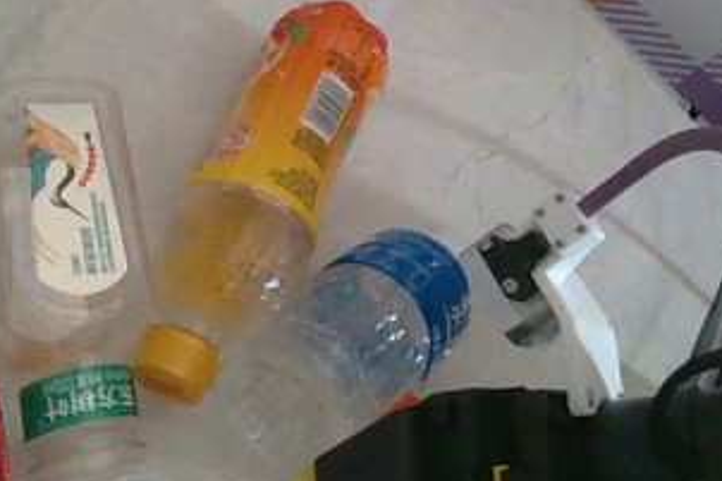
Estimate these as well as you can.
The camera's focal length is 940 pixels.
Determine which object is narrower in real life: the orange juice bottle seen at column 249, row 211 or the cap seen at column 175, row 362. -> cap
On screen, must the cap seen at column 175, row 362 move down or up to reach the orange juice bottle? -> up
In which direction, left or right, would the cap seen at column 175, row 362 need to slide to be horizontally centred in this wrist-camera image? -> right
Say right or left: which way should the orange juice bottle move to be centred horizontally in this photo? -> right
